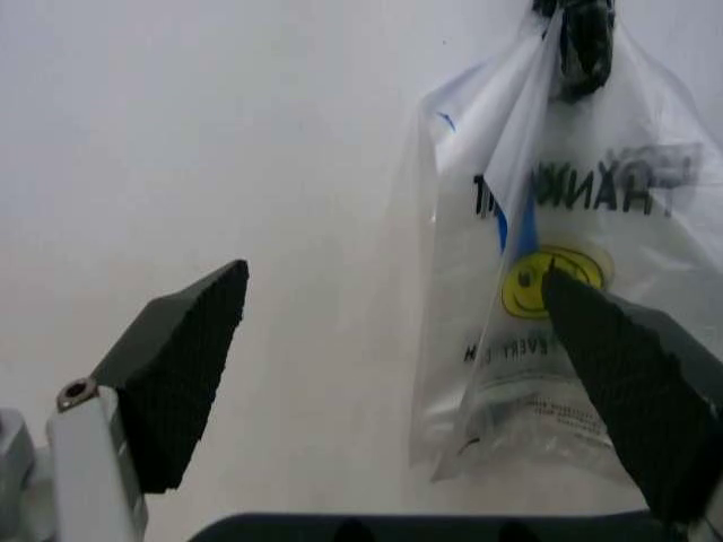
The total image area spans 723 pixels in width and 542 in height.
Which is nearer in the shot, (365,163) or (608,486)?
(365,163)

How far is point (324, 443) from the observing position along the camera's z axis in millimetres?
471

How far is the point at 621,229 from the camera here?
0.390 m

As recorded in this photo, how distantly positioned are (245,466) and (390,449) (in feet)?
0.612

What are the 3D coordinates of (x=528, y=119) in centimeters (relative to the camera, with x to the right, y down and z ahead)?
(17.0, -11.6, 36.6)

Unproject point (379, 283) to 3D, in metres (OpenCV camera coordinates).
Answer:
(0.024, 0.009, 0.427)

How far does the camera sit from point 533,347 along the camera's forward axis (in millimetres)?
434

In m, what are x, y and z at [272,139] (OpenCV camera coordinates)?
(-0.087, -0.102, 0.375)

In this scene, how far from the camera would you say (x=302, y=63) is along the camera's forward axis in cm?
36.1

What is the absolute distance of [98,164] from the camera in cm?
36.0

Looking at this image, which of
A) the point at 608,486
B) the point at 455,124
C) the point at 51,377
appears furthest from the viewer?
the point at 608,486

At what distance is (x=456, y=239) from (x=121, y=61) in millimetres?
341

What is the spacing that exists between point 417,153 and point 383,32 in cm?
9.6

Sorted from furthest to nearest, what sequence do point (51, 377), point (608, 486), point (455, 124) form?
point (608, 486)
point (51, 377)
point (455, 124)

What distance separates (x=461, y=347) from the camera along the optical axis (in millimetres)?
406

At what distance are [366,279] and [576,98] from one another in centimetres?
25.6

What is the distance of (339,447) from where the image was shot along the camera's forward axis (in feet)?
1.560

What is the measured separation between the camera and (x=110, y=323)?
0.399 metres

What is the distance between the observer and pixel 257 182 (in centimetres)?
38.3

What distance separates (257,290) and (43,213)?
0.705ft

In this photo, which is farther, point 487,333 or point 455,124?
point 487,333

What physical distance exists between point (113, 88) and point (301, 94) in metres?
0.176

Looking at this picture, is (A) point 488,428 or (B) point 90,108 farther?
(A) point 488,428
